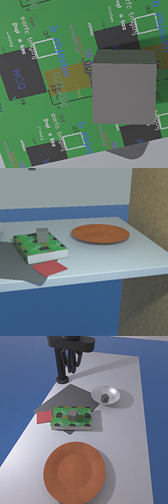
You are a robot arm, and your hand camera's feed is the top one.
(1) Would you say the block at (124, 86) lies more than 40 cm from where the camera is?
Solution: No
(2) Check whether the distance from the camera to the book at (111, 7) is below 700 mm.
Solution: Yes
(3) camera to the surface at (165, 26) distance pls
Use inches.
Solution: 13
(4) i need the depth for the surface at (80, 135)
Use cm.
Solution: 35
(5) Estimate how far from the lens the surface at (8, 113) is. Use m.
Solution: 0.35
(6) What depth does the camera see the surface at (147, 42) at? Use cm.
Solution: 33
